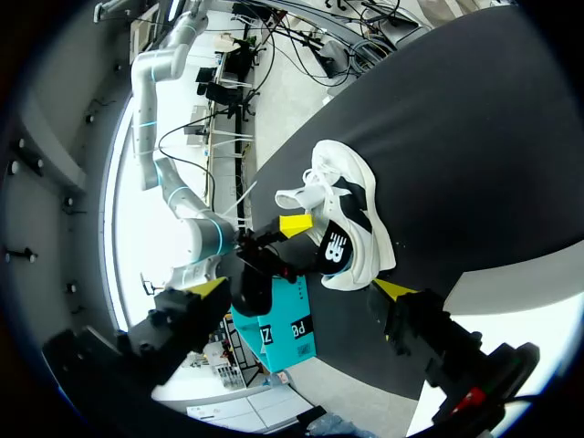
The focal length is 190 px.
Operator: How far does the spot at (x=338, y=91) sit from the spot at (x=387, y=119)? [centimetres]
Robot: 85.7
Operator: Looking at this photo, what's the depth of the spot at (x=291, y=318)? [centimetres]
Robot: 47.0
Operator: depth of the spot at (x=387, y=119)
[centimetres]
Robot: 28.8
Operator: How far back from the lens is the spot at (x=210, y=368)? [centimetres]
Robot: 243.5
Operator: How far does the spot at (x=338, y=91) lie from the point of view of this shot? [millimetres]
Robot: 942
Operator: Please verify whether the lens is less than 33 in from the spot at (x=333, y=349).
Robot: Yes
